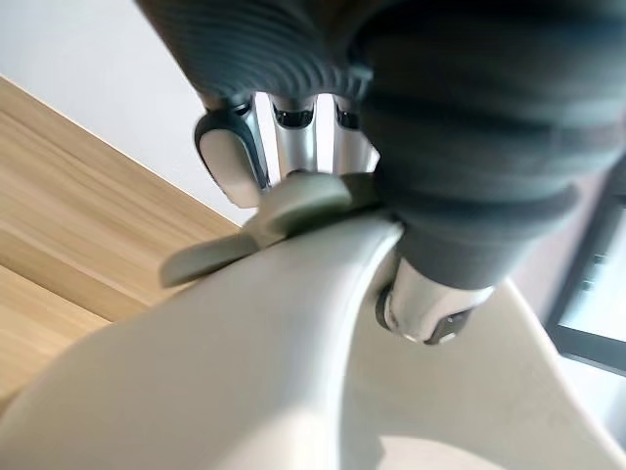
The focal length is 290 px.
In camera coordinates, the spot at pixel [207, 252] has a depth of 105mm.
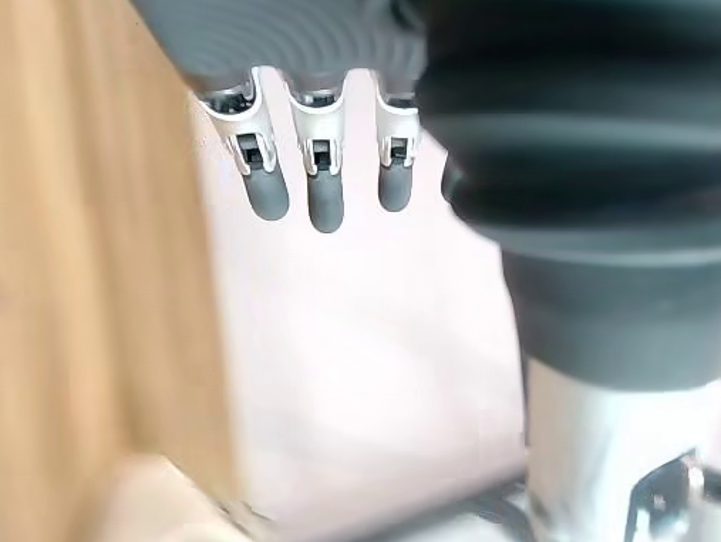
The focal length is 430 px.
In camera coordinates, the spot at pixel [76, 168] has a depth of 197mm.
